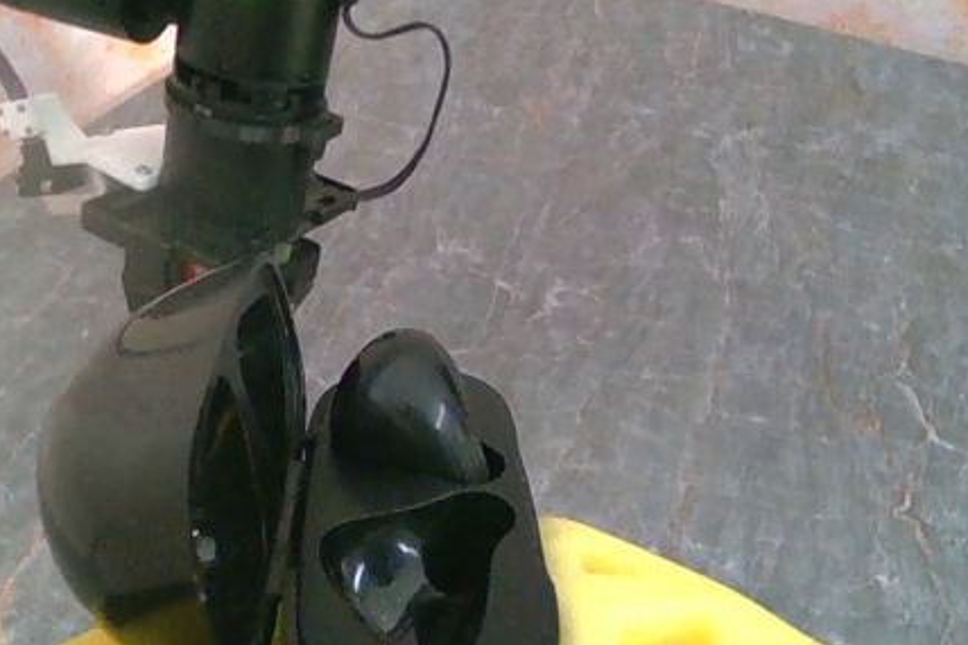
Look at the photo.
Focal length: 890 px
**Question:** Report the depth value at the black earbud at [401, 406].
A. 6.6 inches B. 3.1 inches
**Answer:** B.

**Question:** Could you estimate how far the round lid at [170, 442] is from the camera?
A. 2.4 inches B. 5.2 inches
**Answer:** A.

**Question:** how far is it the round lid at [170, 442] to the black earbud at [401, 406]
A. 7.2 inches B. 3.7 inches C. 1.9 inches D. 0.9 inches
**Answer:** D.

